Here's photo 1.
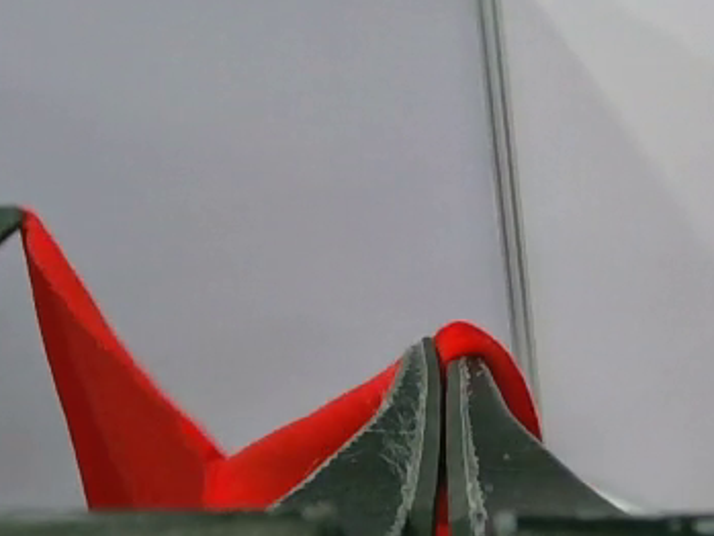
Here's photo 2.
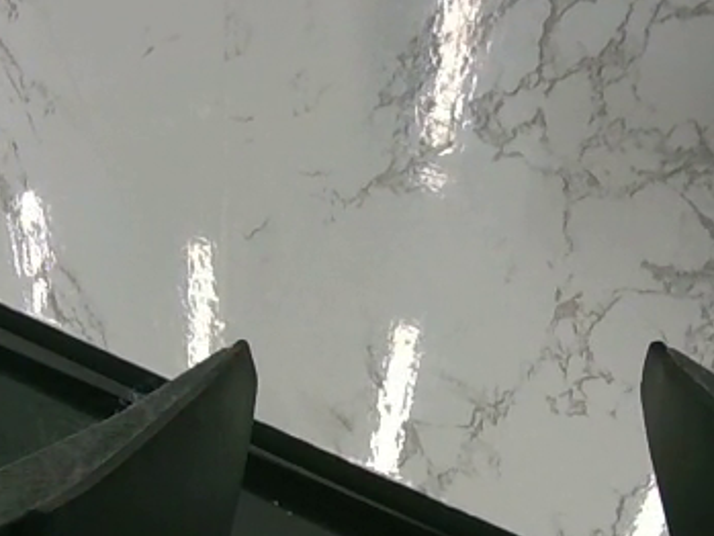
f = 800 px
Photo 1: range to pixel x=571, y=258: 120.2 cm
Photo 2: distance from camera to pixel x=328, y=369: 26.9 cm
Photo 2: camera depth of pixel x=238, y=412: 14.4 cm
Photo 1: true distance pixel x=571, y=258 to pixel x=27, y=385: 75.8 cm
